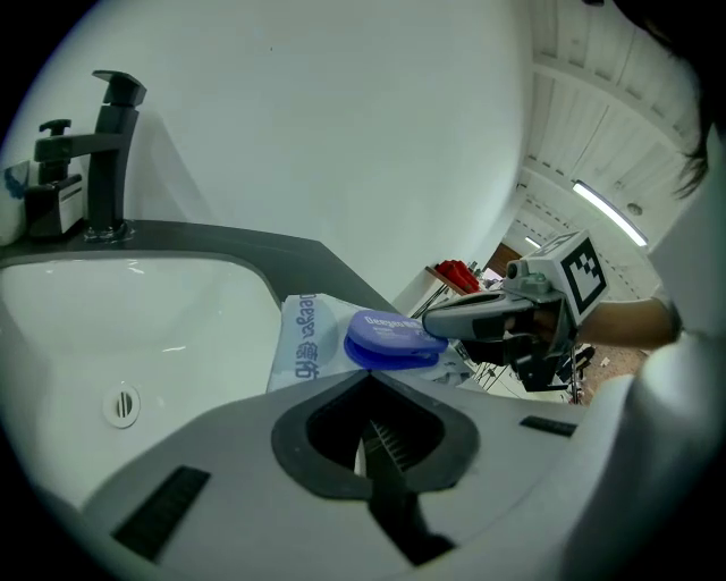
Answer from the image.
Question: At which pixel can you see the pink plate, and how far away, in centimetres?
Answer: I can't spot any pink plate.

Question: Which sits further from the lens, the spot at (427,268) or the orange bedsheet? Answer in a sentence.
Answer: This photo doesn't show any orange bedsheet.

